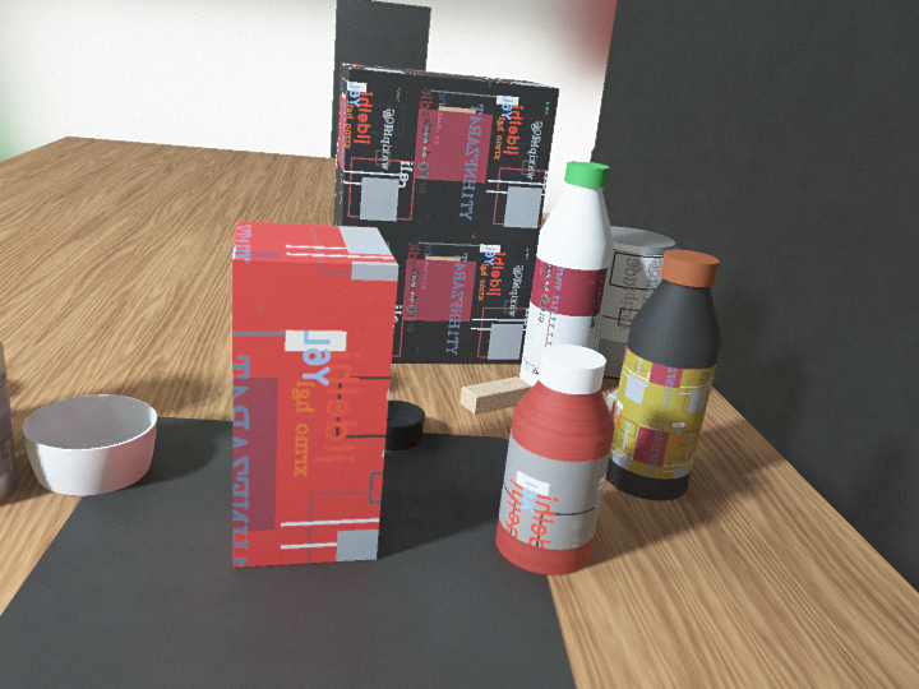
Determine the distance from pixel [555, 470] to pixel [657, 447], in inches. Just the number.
4.4

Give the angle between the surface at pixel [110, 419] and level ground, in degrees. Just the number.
81

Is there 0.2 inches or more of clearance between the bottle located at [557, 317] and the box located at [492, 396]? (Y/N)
Y

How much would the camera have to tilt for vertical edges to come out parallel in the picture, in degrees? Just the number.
21

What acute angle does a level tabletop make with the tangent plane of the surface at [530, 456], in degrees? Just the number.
89

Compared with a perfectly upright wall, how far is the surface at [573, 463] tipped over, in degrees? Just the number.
1

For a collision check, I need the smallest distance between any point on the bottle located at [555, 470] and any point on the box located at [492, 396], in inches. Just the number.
5.0

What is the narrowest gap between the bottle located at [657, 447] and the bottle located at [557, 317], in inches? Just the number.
3.4

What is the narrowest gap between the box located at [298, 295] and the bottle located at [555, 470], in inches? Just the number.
2.5

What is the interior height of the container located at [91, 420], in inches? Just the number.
1.0

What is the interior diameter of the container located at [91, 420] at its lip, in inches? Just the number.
2.5

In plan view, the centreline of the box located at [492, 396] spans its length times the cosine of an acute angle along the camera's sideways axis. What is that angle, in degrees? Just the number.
35

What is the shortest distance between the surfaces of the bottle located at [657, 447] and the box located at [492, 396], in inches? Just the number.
3.5

